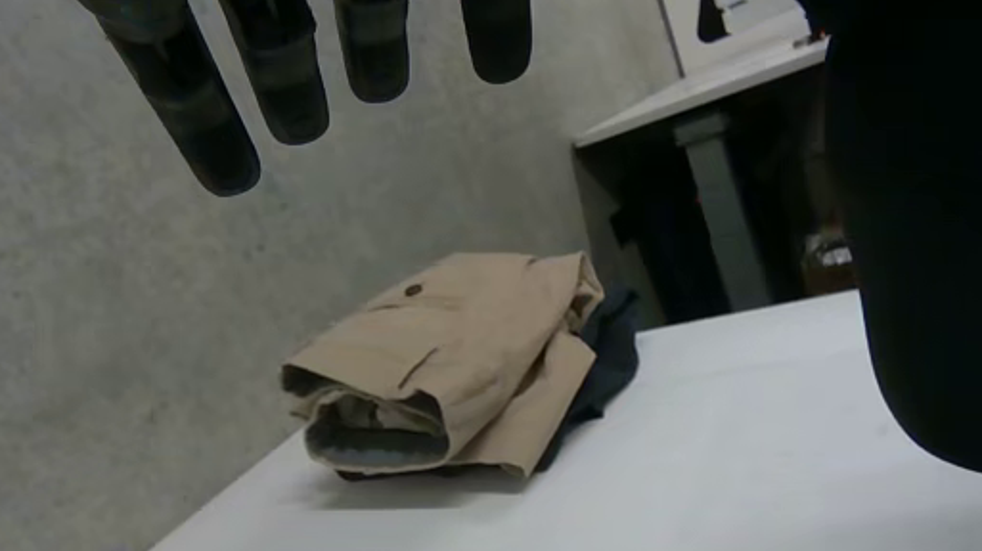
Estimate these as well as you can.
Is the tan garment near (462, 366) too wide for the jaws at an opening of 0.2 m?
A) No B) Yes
B)
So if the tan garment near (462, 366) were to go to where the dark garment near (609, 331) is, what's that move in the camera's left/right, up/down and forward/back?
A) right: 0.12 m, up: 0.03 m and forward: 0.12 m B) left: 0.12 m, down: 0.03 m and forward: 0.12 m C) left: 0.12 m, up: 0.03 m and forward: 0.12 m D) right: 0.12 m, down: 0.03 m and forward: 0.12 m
A)
